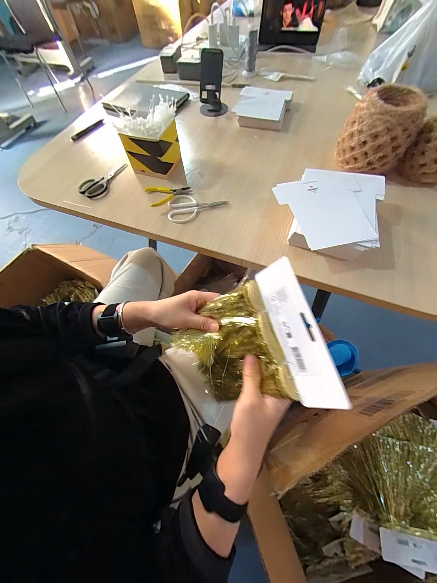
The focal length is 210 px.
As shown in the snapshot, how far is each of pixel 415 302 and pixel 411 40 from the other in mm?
846

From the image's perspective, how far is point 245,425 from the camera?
258 mm

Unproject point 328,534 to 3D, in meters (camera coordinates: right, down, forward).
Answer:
(0.287, 0.633, 0.547)

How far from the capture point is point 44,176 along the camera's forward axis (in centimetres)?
59.2

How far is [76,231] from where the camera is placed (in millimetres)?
1485

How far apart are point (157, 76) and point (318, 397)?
1.221 m

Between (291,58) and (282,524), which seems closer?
(282,524)

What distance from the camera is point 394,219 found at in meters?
0.476

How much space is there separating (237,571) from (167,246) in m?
1.420

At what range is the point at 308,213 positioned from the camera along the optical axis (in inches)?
17.64

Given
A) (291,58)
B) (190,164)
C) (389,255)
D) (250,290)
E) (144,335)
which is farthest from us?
(291,58)

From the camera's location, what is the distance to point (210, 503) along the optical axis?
260mm

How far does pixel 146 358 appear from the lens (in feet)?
1.418

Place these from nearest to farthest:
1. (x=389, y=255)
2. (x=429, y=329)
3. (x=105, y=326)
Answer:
(x=105, y=326) < (x=389, y=255) < (x=429, y=329)

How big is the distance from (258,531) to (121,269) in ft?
2.242

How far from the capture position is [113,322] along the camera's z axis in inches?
14.39

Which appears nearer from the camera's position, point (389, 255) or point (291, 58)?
point (389, 255)

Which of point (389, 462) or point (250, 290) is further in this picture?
point (389, 462)

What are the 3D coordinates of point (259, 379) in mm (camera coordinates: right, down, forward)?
(56, 119, 283)

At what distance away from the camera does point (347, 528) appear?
530 millimetres

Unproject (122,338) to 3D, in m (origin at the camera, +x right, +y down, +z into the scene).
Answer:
(-0.170, 0.083, 0.369)

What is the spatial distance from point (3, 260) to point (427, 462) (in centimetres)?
227.8

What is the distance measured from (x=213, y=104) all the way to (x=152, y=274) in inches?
23.36
